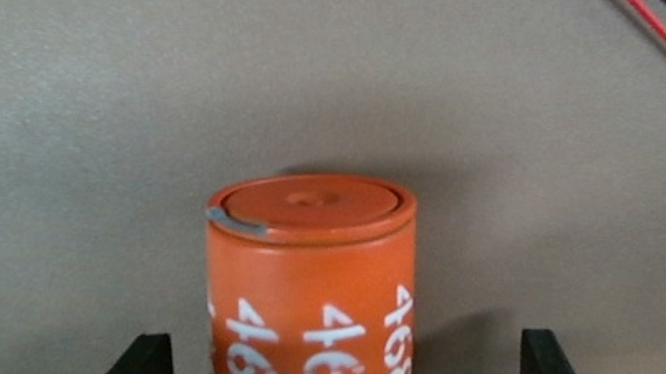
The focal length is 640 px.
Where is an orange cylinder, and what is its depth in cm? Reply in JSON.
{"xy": [308, 250], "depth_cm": 11.9}
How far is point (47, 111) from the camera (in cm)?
16.2
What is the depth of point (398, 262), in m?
0.130
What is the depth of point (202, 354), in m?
0.170
